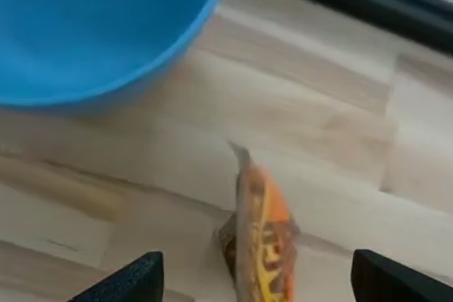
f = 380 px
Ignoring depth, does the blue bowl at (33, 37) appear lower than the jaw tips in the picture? no
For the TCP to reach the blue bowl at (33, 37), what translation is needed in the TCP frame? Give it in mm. left 113 mm, up 68 mm, forward 123 mm
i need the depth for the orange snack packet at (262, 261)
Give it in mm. 118 mm
